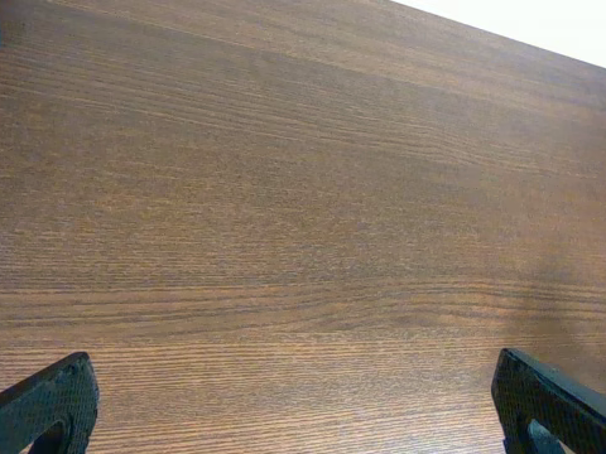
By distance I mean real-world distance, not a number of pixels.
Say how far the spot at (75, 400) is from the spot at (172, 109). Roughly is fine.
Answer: That's roughly 288 mm.
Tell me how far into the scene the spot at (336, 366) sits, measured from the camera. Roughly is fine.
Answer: Close to 291 mm.
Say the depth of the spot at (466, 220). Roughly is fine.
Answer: It's about 406 mm away.
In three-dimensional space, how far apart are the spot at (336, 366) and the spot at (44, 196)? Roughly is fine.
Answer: Roughly 230 mm in a straight line.
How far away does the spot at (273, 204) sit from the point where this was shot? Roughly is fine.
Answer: 331 mm or so.
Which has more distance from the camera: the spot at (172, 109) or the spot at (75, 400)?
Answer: Farther: the spot at (172, 109)
